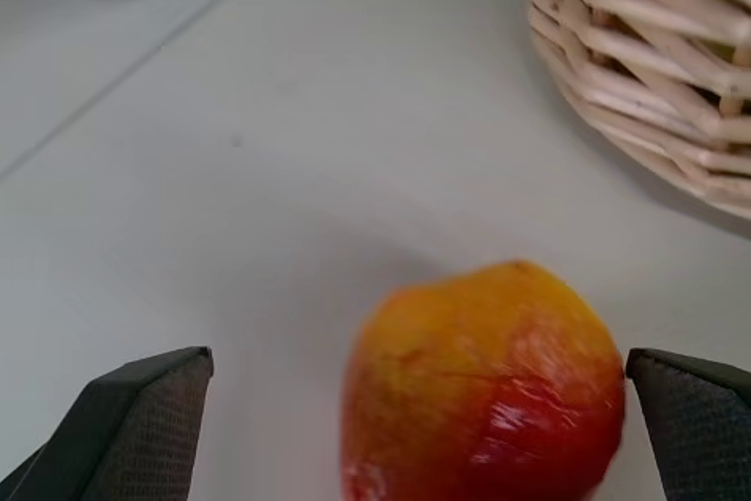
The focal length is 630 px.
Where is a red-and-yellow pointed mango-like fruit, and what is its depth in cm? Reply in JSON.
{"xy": [473, 441], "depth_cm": 8.7}
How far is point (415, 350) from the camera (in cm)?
9.4
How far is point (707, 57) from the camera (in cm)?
11.1
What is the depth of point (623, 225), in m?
0.14
